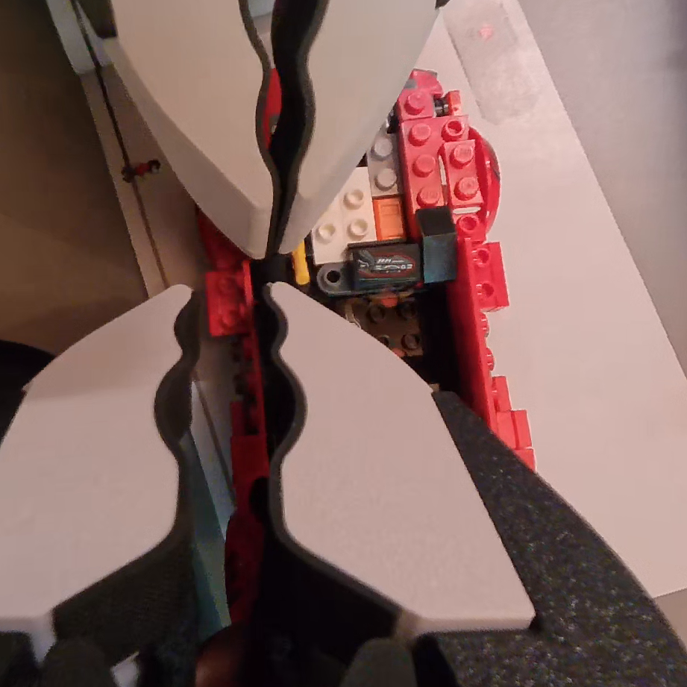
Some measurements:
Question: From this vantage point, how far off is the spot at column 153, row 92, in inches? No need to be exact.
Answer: About 4 in

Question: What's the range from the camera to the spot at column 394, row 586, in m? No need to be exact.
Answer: About 0.07 m

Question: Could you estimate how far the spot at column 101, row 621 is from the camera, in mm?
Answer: About 64 mm

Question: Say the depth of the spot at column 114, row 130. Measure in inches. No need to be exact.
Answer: About 6 in

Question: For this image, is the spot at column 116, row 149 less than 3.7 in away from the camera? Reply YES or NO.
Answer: NO

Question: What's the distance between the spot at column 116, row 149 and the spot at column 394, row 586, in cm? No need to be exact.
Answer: About 14 cm

